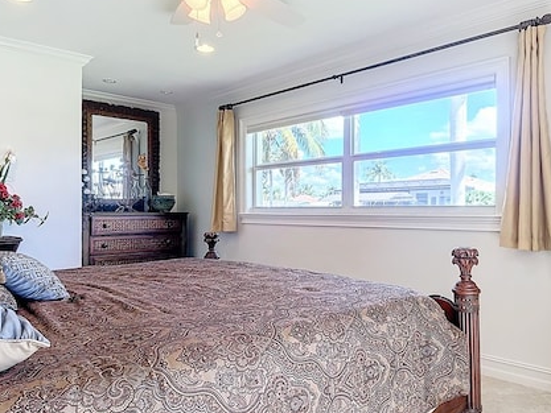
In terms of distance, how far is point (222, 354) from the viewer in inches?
46.4

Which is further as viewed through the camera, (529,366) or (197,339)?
(529,366)

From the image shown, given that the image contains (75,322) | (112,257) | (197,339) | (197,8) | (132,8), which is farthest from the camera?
(112,257)

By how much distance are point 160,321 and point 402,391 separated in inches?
35.4

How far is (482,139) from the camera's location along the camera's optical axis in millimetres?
3011

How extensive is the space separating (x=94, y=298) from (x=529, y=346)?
8.51ft

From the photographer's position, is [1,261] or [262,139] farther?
[262,139]

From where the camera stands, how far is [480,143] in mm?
3004

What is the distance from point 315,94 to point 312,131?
38cm

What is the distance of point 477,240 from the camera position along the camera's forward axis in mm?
2961

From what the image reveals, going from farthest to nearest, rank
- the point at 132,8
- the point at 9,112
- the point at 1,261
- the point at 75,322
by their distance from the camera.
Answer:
the point at 9,112 → the point at 132,8 → the point at 1,261 → the point at 75,322

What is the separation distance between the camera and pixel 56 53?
386 cm

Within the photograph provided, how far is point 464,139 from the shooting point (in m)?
3.13

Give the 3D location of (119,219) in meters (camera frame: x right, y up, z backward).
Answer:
(-1.68, -0.14, -4.86)

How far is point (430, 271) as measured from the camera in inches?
127

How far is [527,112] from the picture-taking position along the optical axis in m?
2.60

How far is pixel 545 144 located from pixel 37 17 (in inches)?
139

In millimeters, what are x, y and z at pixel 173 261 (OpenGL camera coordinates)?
(-683, -374, -3011)

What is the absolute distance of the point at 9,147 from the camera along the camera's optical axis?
3702 mm

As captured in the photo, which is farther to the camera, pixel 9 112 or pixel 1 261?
pixel 9 112

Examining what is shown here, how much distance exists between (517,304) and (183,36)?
3.14m

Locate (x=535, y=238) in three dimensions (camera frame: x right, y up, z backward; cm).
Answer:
(159, -19, -257)

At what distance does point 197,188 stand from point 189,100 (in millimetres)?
1118
